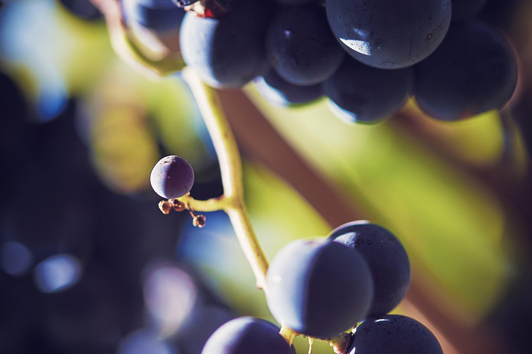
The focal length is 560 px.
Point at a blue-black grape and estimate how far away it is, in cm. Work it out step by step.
Pixel: (318, 287)
Endpoints: (266, 277), (371, 296)
Span in the image = √((371 − 266)² + (296 − 277)²) = 107 px
Actual span ≈ 1.2 cm
Distance = focal length × actual span ÷ span in the image = 560 × 1.2 ÷ 107 = 6.3 cm
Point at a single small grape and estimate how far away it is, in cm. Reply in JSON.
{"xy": [172, 177], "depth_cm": 6.7}
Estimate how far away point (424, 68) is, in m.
0.097
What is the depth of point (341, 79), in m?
0.095
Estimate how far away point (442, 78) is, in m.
0.094
